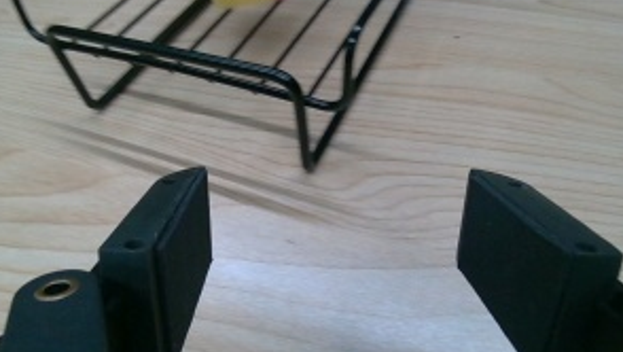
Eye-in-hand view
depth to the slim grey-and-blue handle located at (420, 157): no slim grey-and-blue handle visible
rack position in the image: (253, 45)
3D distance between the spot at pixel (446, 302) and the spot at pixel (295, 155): 7.8 centimetres
